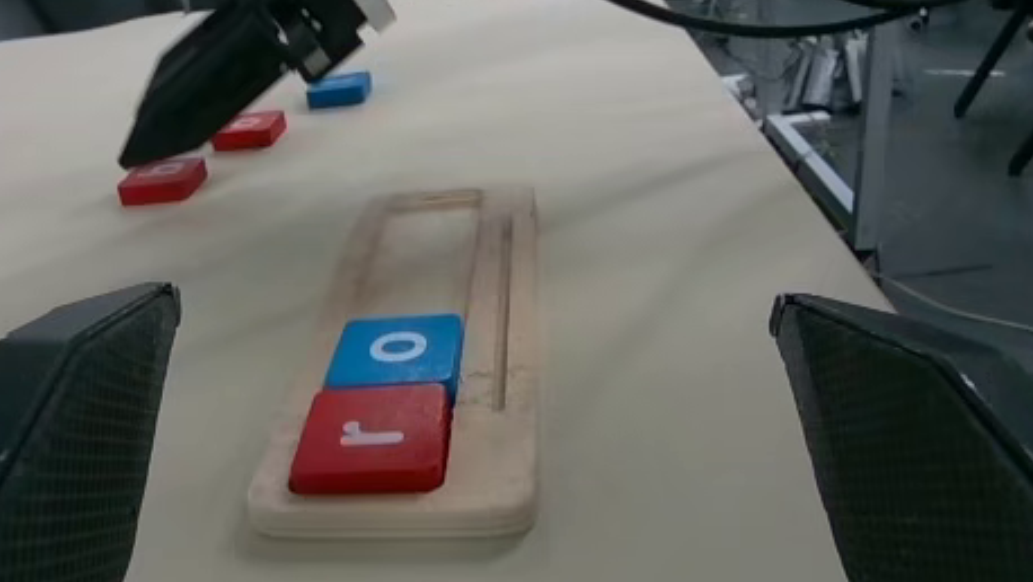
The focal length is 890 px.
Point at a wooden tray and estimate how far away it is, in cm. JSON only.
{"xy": [427, 249], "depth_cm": 27.3}
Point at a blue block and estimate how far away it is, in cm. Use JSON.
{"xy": [393, 350], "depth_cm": 21.4}
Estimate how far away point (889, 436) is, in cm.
7.9
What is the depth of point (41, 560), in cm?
6.6
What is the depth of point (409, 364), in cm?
20.8
